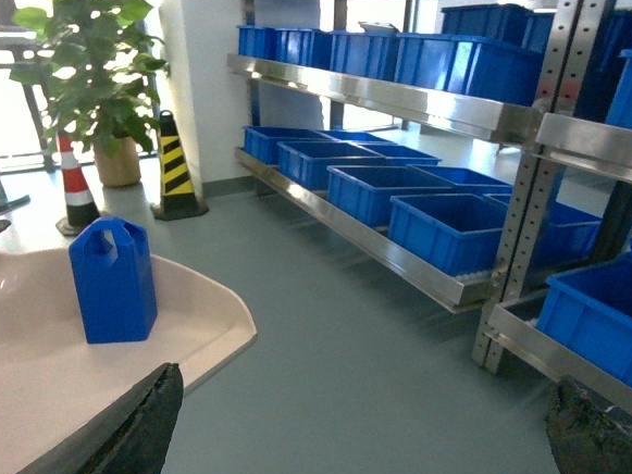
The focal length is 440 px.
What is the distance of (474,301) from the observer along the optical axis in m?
1.457

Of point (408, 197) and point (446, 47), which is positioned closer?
point (446, 47)

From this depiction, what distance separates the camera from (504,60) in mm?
1234

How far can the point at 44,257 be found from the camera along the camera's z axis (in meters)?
0.343

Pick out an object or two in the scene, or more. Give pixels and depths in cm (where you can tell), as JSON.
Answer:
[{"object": "potted plant", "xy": [94, 66]}, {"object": "tray", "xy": [34, 365], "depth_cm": 30.2}]

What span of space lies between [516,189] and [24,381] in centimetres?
125.5

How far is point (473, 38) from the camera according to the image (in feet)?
3.979

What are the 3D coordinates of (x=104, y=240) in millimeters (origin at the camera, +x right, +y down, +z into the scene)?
(-153, 3, 318)

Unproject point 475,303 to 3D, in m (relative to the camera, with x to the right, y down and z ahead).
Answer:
(0.540, 0.227, 1.442)

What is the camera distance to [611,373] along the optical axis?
101.3 cm

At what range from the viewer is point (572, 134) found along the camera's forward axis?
1.001m

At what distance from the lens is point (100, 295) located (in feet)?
1.031

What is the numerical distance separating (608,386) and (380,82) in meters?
1.149

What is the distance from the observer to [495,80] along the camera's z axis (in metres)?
1.255

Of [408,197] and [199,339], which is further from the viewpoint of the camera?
[408,197]

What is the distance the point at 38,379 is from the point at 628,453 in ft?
1.085

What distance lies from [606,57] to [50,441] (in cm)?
133.8
